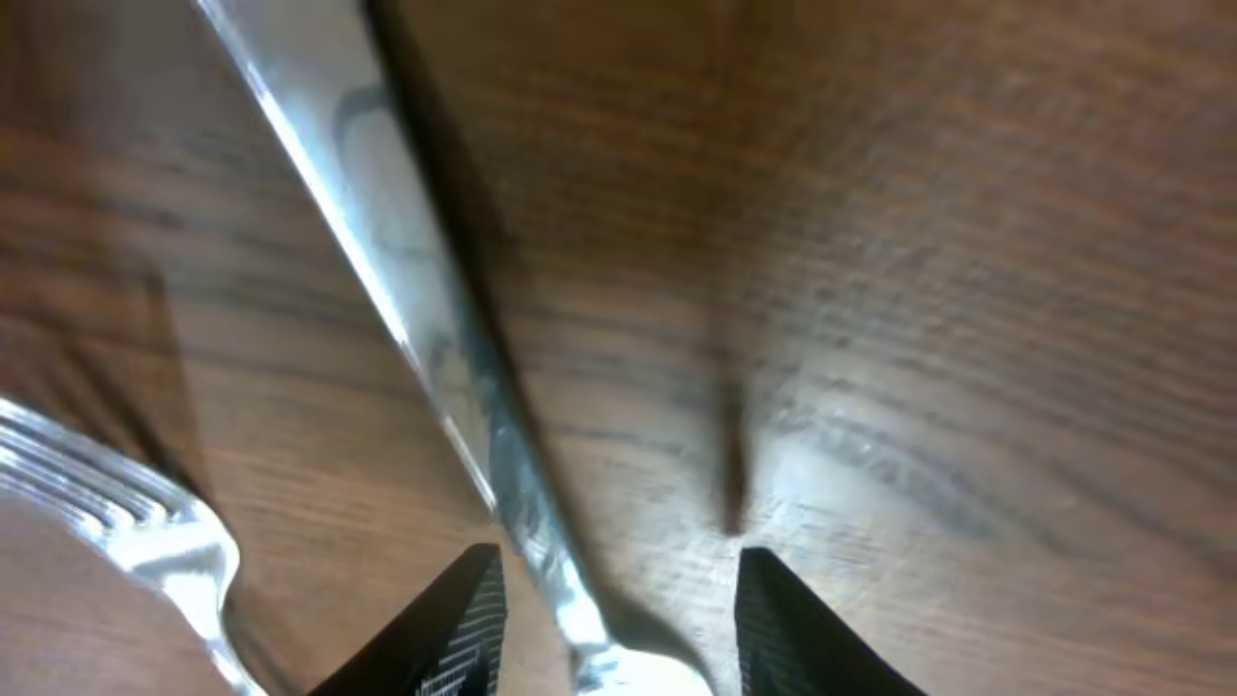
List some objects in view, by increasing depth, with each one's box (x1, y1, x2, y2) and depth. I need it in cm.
1. silver table knife: [199, 0, 711, 696], 7.4 cm
2. silver fork: [0, 398, 267, 696], 10.9 cm

